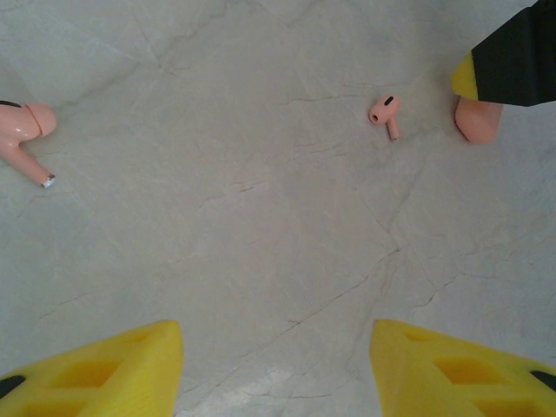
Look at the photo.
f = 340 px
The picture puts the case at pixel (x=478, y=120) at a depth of 0.284 m.
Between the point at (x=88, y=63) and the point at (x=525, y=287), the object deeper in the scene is the point at (x=525, y=287).
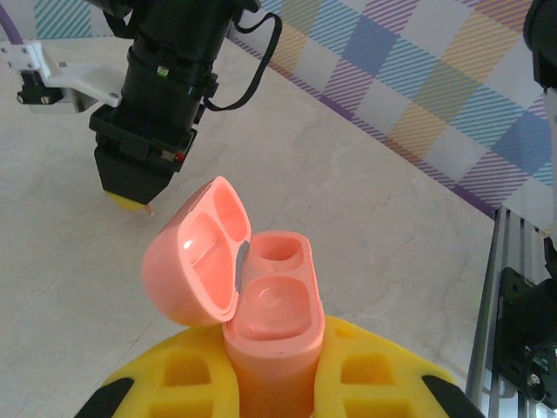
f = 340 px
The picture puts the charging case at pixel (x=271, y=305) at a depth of 0.079 m.
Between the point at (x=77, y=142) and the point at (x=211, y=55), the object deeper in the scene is the point at (x=77, y=142).
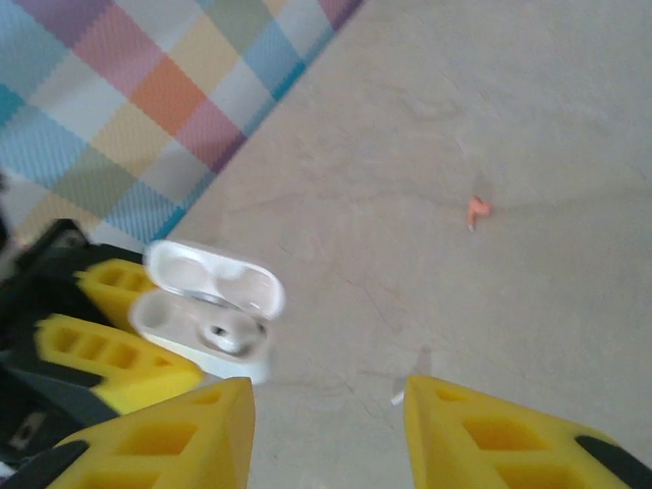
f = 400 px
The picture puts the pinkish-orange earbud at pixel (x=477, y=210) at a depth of 0.383 m.
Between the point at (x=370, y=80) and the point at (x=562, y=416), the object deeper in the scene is the point at (x=370, y=80).
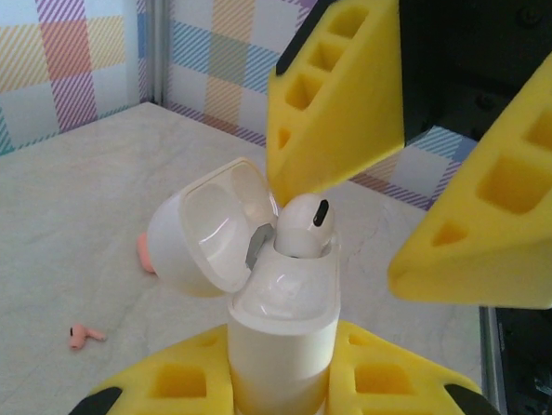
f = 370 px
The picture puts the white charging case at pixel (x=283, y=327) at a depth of 0.060 m.
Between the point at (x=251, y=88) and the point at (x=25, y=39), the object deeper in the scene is the point at (x=251, y=88).
